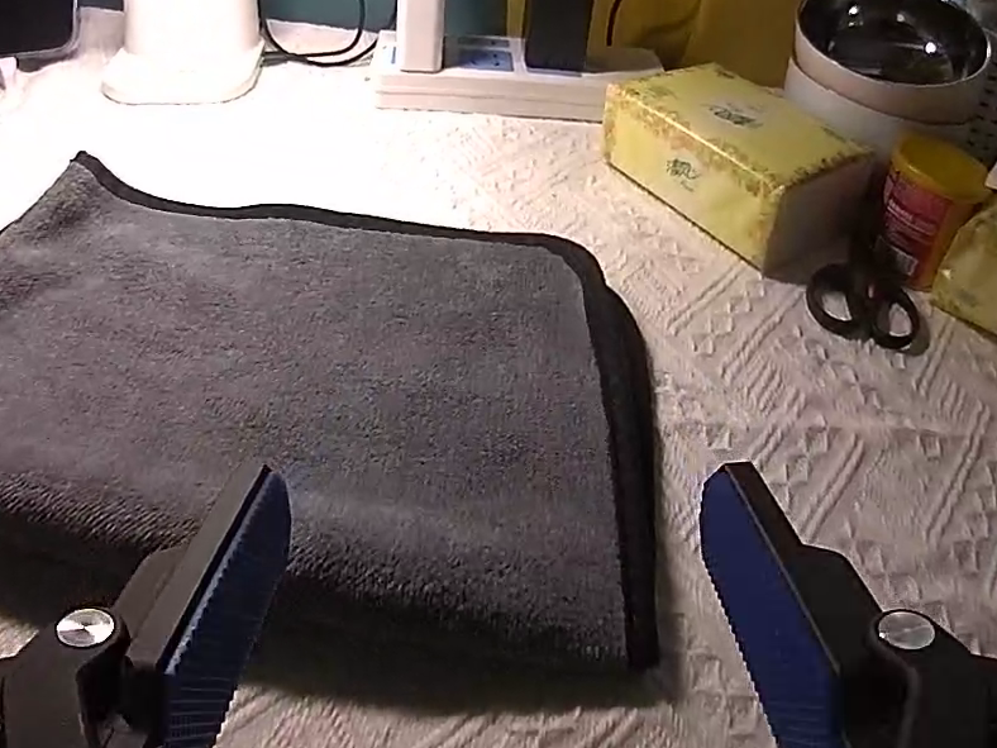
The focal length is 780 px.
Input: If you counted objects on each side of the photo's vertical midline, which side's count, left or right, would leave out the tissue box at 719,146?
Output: left
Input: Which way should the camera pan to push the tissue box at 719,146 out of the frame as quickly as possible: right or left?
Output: left
